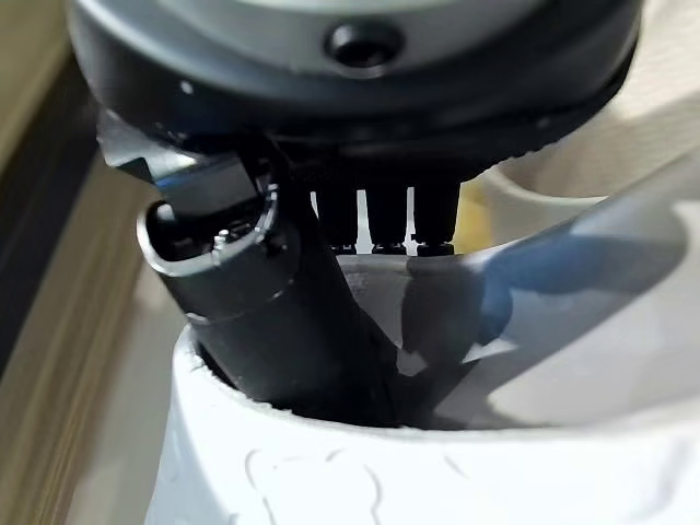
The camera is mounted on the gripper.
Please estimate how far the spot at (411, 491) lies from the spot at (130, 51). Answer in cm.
Estimated: 7.8 centimetres.
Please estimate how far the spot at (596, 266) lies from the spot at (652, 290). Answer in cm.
Estimated: 1.8 centimetres.
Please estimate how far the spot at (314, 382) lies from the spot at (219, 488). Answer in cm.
Estimated: 3.1 centimetres.
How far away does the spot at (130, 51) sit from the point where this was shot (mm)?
I'd say 44 millimetres.
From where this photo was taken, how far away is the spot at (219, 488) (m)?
Its depth is about 0.072 metres.
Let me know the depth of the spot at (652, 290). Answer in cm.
Estimated at 11.0 centimetres.
